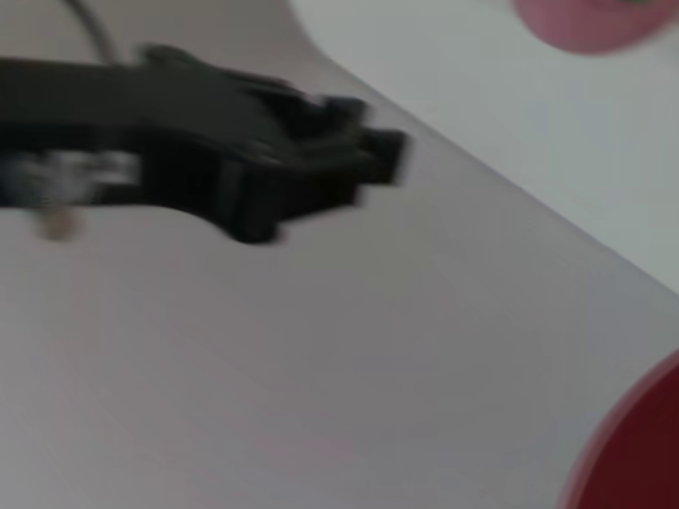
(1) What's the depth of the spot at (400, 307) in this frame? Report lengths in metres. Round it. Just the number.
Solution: 0.55
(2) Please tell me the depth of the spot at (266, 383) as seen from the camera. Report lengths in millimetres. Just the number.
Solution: 542
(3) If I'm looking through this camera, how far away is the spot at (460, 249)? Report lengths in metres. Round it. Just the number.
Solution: 0.57
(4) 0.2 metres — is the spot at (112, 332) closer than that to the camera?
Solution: no
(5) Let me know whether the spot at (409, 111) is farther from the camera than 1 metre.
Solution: no
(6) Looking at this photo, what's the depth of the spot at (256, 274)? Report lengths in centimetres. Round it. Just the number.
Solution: 58
